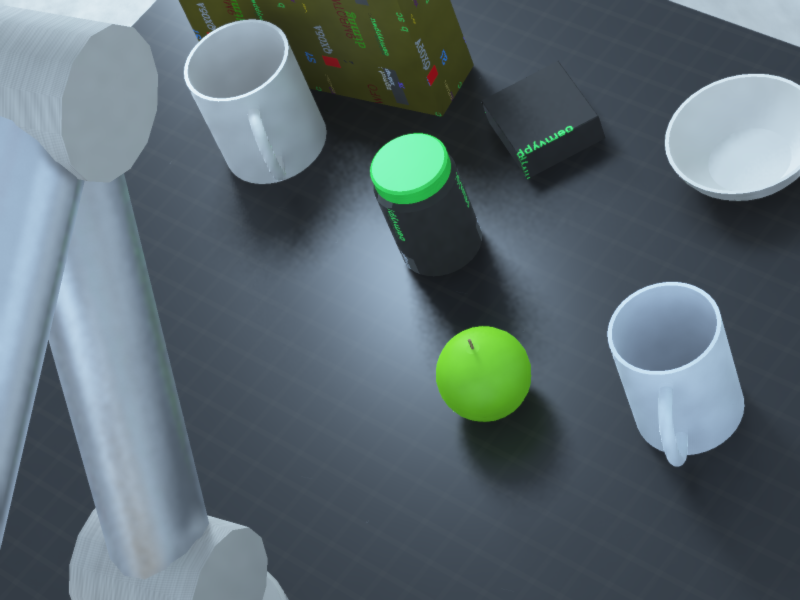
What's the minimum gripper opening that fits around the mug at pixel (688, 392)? Approx. 0.08 metres
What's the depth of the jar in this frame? Approx. 1.76 metres
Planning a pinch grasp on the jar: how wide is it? Approx. 0.07 metres
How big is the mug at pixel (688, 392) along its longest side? Approx. 0.13 metres
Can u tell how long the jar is Approx. 0.12 metres
